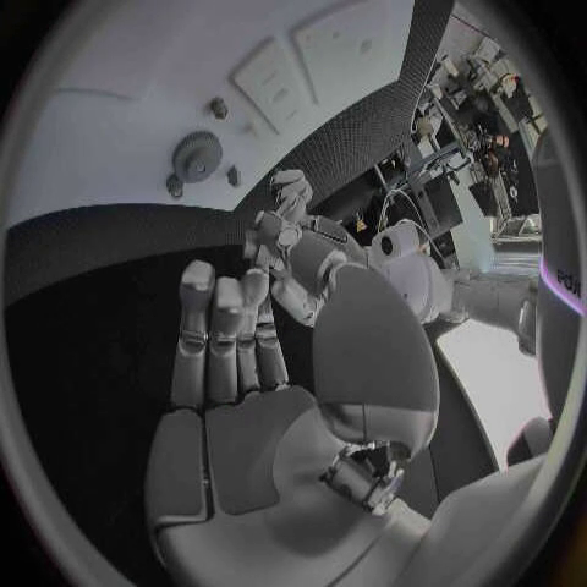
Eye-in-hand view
Depth reading at the round gear at (196,158)?
Answer:
It's about 14.1 cm away.
please estimate depth for point (333,122)
Answer:
Maybe 22.7 cm.
Length of the straight line joining point (201,154) and the round gear at (196,158)?
Answer:
It comes to 0.6 cm.
What distance is point (394,140) from the camera at?
Answer:
I'd say 36.7 cm.
how far apart point (259,110) and point (259,154)
Answer:
About 8.0 cm, straight-line.
